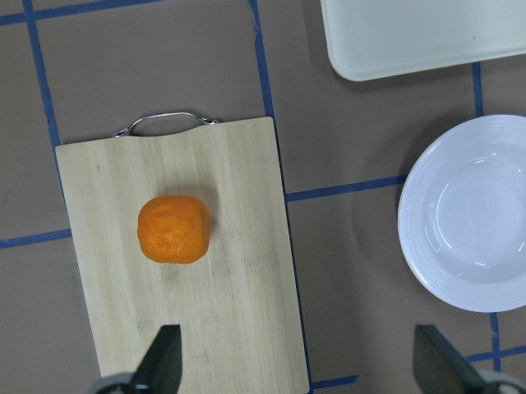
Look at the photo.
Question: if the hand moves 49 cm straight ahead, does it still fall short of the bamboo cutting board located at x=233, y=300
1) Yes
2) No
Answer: 2

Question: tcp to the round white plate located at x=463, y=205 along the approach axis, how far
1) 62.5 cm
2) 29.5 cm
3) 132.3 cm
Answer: 2

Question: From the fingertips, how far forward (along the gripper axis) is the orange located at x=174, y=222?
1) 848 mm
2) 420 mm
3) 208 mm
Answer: 3

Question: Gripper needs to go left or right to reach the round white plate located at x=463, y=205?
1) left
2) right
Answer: 2

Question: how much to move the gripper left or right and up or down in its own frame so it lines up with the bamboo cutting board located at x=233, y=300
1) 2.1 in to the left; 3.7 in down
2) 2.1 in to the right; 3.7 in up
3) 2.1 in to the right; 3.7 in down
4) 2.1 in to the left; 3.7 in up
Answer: 1

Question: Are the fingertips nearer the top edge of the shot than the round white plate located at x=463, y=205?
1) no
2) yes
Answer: 1

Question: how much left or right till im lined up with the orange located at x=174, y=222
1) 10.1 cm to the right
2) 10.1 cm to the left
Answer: 2

